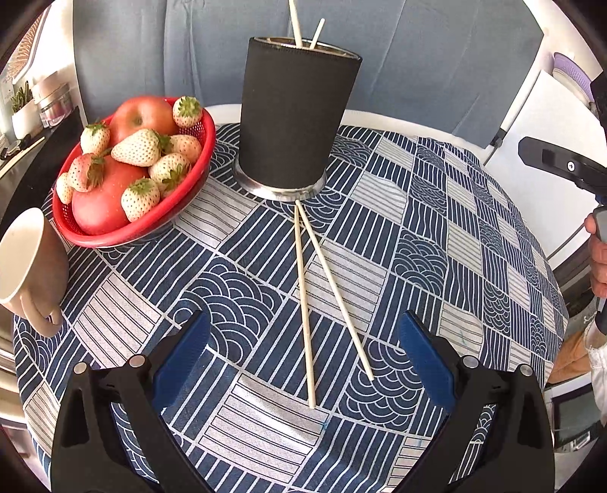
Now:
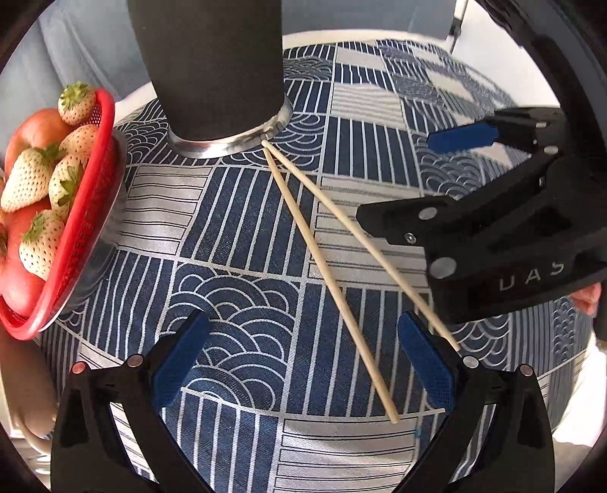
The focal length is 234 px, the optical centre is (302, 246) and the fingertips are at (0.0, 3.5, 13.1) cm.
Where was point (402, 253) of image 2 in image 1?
[357, 305]
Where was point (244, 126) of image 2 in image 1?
[288, 185]
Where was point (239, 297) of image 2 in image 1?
[246, 289]
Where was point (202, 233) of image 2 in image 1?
[237, 243]
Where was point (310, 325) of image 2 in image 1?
[281, 322]
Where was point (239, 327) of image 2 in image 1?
[238, 306]
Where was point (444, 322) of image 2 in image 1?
[368, 358]
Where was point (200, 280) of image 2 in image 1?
[225, 270]
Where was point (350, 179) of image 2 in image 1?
[342, 248]
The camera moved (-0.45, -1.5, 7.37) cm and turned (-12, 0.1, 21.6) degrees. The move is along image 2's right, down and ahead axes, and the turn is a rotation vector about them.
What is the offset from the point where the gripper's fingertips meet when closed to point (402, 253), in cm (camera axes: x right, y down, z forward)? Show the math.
In image 1: (357, 305)
Lens distortion: too large to triangulate
Depth by eye ≈ 13.0 cm
Right of the camera ≈ 5.9 cm
Down from the camera ≈ 0.4 cm
Offset = (right, down, depth) - fingertips = (5.9, 0.4, 13.0) - (0.0, 3.5, 13.1) = (5.9, -3.1, -0.1) cm
Would the fingertips close on that exact spot? no
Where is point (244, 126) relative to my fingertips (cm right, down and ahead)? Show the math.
In image 1: (288, 185)
Lens distortion: too large to triangulate
Depth by eye ≈ 15.2 cm
Right of the camera ≈ -4.3 cm
Down from the camera ≈ -8.8 cm
Offset = (right, down, depth) - fingertips = (-4.3, -8.8, 15.2) - (0.0, 3.5, 13.1) = (-4.3, -12.3, 2.1) cm
Would the fingertips close on that exact spot? no
